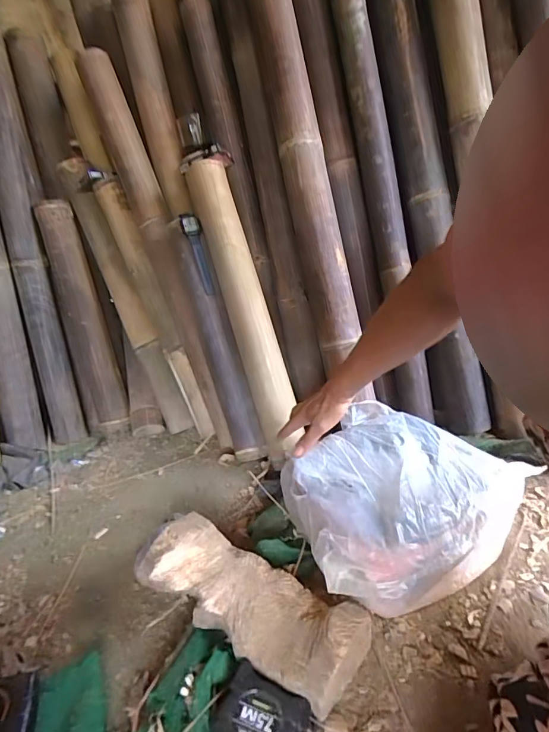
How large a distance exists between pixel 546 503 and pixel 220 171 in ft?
2.703

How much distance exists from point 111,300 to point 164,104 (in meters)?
0.447

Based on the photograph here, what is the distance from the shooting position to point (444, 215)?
2.686 feet

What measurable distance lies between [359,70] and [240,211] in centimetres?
35.5

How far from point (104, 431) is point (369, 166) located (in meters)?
0.863

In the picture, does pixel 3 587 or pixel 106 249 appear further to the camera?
pixel 106 249

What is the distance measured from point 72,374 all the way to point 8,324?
18.0cm

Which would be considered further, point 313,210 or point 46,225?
point 46,225

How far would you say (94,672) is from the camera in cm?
50.2

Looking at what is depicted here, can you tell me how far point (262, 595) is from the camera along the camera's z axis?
514 millimetres

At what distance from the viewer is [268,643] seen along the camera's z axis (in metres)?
0.463

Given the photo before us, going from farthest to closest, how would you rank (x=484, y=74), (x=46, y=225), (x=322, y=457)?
(x=46, y=225) → (x=484, y=74) → (x=322, y=457)

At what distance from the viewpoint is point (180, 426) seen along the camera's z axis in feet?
3.378

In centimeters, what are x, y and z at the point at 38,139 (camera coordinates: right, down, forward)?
(-55.9, -53.8, 100.6)

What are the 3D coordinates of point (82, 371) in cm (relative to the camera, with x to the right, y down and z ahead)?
(-48.8, 1.4, 107.7)

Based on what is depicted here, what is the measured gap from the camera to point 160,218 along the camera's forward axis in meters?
0.899

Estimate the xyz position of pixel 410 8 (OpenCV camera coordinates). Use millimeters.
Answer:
(264, -696, 823)

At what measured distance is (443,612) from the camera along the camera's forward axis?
0.524m

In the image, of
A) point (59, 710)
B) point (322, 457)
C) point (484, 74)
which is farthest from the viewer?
point (484, 74)

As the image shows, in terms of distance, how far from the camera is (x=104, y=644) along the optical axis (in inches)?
21.58

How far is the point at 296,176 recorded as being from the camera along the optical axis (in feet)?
2.718

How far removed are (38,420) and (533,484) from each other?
3.530ft

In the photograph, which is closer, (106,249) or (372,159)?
(372,159)
